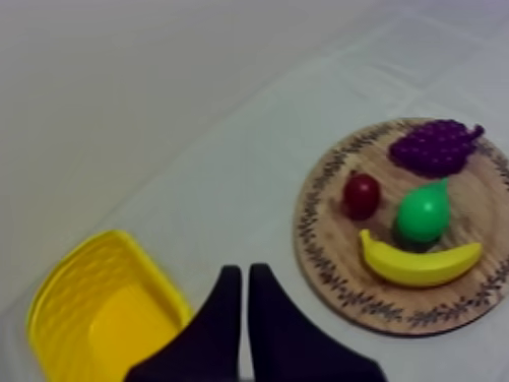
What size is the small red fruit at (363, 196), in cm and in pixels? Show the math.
Physical size: about 5.0 cm
Opposite edges: (342, 196), (380, 196)
Size in the image = 380 - 342 = 38 px
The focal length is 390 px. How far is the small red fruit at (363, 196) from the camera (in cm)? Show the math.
Distance = focal length * physical size / size in the image = 390 * 5.0 / 38 = 51.3 cm
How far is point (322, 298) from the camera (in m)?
0.468
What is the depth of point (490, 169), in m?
0.471
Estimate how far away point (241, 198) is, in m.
0.604
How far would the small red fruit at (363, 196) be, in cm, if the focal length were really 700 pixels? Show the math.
Distance = focal length * physical size / size in the image = 700 * 5.0 / 38 = 92.1 cm
